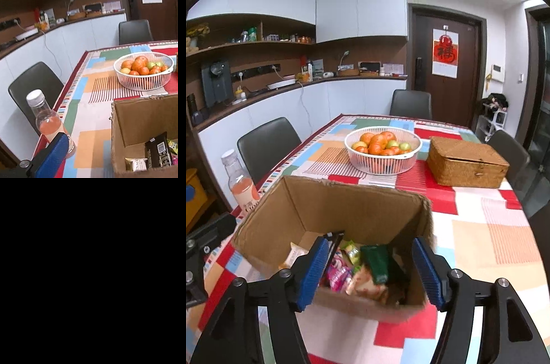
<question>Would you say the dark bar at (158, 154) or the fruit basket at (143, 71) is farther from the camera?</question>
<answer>the fruit basket</answer>
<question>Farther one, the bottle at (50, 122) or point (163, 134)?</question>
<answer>the bottle at (50, 122)</answer>
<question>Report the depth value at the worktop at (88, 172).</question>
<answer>12.5 inches</answer>
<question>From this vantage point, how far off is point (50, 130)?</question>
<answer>12.7 inches</answer>
